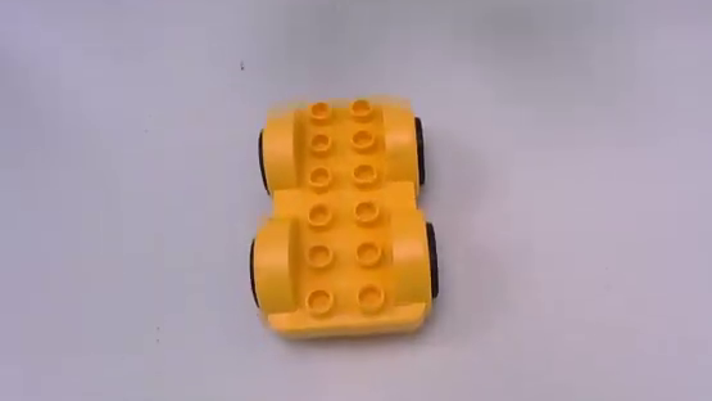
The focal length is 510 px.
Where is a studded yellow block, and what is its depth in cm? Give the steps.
Pixel: (343, 255)
Edge pixels: (265, 223), (421, 212)
Size in pixels = √((421 − 265)² + (223 − 212)²) = 156 px
Physical size ≈ 5.2 cm
Depth = focal length × physical size / size in pixels = 510 × 5.2 / 156 = 17.0 cm
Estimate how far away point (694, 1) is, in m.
0.263
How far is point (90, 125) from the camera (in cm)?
22.4
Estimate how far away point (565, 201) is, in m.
0.206
